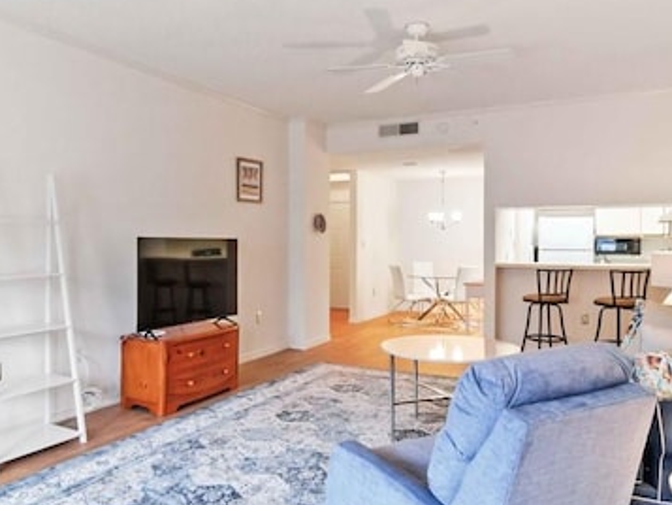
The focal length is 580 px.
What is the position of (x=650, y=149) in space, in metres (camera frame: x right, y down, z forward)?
(2.92, -0.96, 5.54)

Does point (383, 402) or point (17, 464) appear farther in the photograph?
point (383, 402)

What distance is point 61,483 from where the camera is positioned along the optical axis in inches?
114

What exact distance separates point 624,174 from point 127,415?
4897 millimetres

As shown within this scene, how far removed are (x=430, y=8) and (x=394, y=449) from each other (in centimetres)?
250

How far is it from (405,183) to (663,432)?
850 cm

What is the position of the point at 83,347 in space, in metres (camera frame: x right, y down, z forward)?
(-1.82, 0.68, 4.10)

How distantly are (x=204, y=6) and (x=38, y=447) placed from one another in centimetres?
274

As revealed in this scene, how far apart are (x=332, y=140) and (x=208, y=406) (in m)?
3.73

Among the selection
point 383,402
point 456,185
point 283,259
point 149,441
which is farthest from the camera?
point 456,185

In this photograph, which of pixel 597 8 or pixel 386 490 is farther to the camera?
pixel 597 8

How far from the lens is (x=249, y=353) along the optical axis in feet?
19.4

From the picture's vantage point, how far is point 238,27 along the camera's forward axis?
3706mm

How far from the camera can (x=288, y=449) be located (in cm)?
343

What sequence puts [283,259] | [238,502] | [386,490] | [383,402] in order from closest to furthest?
1. [386,490]
2. [238,502]
3. [383,402]
4. [283,259]

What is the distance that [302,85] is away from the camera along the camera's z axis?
508 cm

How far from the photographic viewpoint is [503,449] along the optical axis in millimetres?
1490

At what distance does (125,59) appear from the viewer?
4302 millimetres

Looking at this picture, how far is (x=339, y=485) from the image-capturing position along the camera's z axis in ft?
6.63

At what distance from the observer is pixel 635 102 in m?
5.57

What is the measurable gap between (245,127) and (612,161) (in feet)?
11.8

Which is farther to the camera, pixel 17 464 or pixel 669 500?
pixel 17 464

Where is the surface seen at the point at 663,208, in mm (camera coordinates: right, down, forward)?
(3264, -442, 5949)
